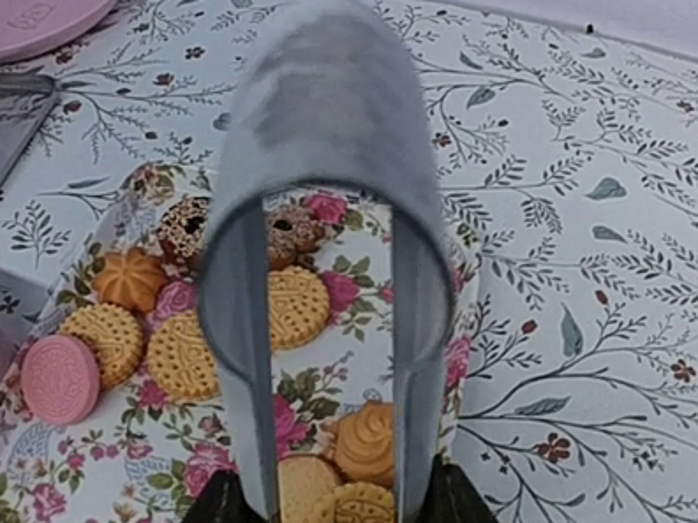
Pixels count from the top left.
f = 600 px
[request] Need to align with the flowered tray at 71,508: what's my horizontal and vertical correction? Roughly is fine. Reply in plain English.
[reply] Needs 117 mm to the left and 140 mm down to point at the flowered tray at 71,508.
[request] Compute the distance along the gripper's forward axis from the finger tips to the flowered tray at 71,508. Roughly is fine. Tell me briefly.
[reply] 82 mm.
